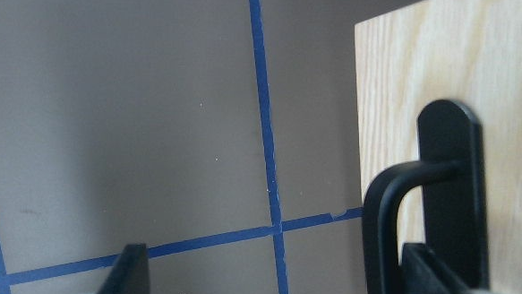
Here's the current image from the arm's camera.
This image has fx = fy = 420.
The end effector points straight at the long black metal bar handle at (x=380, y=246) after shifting 3.6 centimeters right and 1.1 centimeters up.
